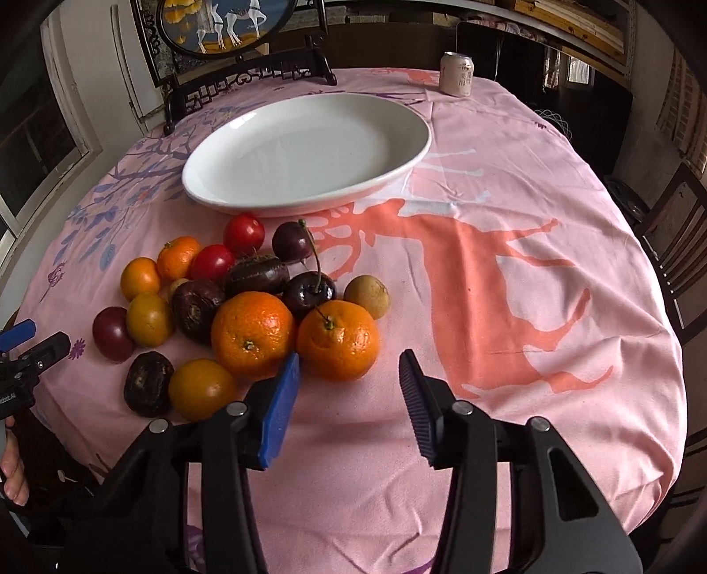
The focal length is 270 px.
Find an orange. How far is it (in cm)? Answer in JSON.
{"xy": [337, 337], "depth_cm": 11.7}
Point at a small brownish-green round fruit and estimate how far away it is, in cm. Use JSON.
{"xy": [366, 292], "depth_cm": 14.4}
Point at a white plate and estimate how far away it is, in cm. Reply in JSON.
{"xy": [305, 154], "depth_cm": 25.9}
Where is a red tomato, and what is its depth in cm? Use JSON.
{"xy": [244, 234], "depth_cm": 17.4}
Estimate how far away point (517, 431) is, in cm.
6.4
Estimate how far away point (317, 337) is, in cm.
11.9
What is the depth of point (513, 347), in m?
0.137
